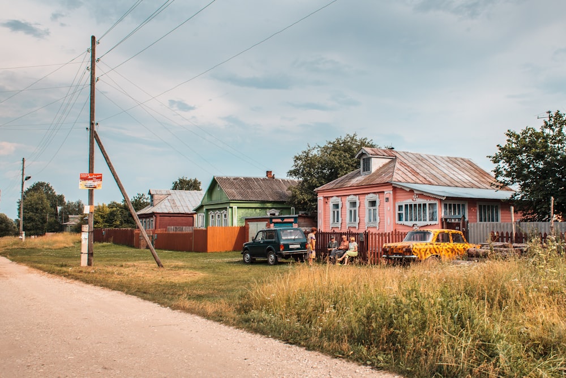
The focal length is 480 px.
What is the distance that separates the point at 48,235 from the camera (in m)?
65.3

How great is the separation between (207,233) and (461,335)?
28489mm

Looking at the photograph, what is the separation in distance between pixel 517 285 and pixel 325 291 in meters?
3.05

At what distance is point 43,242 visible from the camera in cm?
4131

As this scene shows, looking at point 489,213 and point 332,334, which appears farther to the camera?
point 489,213

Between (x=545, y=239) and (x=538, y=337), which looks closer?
(x=538, y=337)

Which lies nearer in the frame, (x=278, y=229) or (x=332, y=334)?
(x=332, y=334)

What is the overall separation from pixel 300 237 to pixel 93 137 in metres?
9.83

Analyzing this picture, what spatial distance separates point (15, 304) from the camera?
33.1ft

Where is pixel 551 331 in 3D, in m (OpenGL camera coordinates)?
(3.12, -1.65, -5.54)

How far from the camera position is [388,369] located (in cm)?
545

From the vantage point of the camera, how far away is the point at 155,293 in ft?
37.7

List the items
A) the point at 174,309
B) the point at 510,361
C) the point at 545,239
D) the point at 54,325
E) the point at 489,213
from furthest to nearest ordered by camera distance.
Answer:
the point at 489,213
the point at 545,239
the point at 174,309
the point at 54,325
the point at 510,361

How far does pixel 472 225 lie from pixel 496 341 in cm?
1748

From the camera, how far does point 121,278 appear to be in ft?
48.9

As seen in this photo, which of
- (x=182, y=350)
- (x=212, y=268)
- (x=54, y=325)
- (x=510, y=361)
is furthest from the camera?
(x=212, y=268)

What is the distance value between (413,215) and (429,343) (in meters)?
20.0

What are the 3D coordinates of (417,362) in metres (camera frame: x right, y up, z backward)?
(1.55, -1.99, -5.48)

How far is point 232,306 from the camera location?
923 centimetres

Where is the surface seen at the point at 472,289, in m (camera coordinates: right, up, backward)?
(3.05, -1.62, -7.70)

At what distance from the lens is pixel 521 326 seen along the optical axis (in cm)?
580

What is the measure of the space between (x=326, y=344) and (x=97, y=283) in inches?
375

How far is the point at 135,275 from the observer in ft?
51.6
